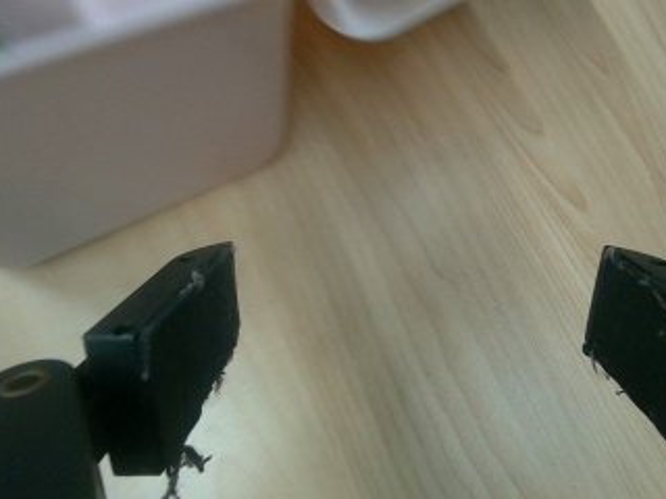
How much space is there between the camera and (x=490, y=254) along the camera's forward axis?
0.782 feet

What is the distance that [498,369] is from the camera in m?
0.228

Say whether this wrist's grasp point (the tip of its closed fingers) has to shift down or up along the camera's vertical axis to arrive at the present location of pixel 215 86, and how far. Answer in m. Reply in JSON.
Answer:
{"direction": "up", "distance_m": 0.060}

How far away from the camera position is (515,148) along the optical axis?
25.1cm

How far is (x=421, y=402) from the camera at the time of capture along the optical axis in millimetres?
222

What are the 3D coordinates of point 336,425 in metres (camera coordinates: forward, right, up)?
(0.216, 0.002, -0.084)

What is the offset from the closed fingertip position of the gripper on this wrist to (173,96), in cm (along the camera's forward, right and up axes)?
(3.6, -6.8, 5.5)

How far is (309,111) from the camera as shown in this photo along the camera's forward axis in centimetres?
24.4

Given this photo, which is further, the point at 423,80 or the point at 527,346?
the point at 423,80

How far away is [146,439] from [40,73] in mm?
95

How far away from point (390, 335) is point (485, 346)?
0.167 ft

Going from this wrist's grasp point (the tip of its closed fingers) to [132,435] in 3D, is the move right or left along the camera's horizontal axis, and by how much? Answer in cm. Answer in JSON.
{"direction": "left", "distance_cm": 4.7}

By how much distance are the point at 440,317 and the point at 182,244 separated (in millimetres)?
134

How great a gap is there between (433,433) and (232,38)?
0.629 feet

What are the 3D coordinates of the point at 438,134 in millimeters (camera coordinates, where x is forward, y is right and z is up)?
(248, 59, 64)

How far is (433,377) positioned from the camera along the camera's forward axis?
22.4cm

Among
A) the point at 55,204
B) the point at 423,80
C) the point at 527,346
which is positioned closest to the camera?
the point at 55,204

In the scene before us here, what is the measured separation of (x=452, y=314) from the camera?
0.231 m

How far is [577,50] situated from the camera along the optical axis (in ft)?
0.879

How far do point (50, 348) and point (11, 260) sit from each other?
0.042 metres

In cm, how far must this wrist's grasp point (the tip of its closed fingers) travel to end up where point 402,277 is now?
12.2

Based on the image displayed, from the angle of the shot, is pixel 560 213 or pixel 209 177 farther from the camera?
pixel 560 213

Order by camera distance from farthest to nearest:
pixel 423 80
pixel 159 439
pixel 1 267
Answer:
pixel 423 80
pixel 1 267
pixel 159 439

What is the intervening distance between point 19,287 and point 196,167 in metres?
0.101

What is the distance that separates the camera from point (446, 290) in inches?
9.17

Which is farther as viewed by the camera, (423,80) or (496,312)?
(423,80)

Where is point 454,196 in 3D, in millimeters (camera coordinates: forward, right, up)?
(243, 67, 29)
